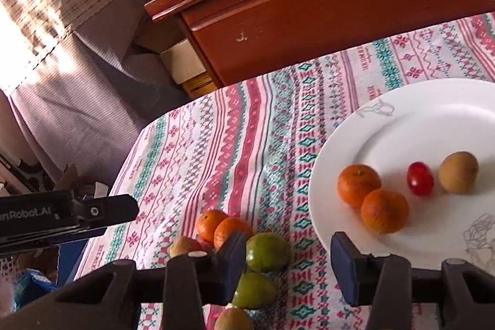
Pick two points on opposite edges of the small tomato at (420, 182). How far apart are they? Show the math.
Physical size ≈ 2.5 cm
Edges: (416, 161), (424, 197)
Size in pixels = √((424 − 416)² + (197 − 161)²) = 37 px
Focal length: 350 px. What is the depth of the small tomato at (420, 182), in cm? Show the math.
Distance from the camera = focal length × physical size ÷ size in pixels = 350 × 2.5 ÷ 37 = 23.6 cm
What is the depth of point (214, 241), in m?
0.256
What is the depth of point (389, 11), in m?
0.359
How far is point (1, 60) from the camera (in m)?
0.473
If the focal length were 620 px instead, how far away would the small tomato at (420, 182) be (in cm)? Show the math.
Distance from the camera = focal length × physical size ÷ size in pixels = 620 × 2.5 ÷ 37 = 41.9 cm
